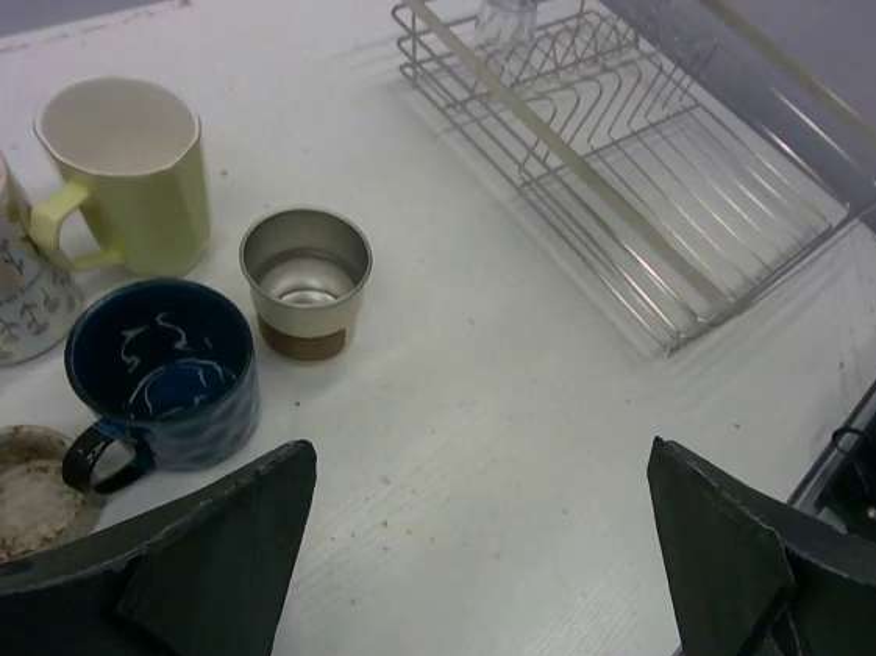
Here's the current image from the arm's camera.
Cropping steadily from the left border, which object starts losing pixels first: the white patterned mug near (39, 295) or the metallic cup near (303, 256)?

The white patterned mug

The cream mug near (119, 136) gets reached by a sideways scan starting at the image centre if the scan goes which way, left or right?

Left

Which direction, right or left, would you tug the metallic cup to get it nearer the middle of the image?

Right

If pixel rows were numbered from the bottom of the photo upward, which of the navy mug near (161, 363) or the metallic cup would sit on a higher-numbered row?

The metallic cup

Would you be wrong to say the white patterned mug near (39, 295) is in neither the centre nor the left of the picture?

Yes

